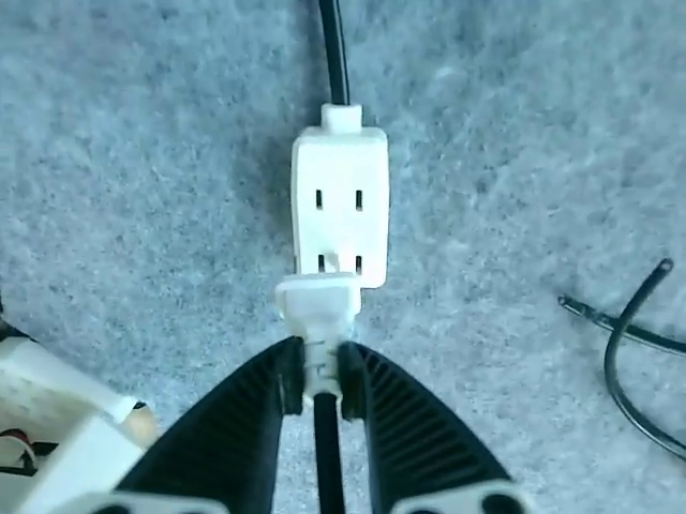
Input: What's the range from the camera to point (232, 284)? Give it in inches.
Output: 7.1
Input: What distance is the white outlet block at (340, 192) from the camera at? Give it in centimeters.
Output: 14.2
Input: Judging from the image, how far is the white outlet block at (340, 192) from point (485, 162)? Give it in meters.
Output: 0.047
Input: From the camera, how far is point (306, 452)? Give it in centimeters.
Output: 22.0
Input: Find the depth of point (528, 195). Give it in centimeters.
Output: 15.5
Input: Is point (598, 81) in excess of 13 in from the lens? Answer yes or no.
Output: no
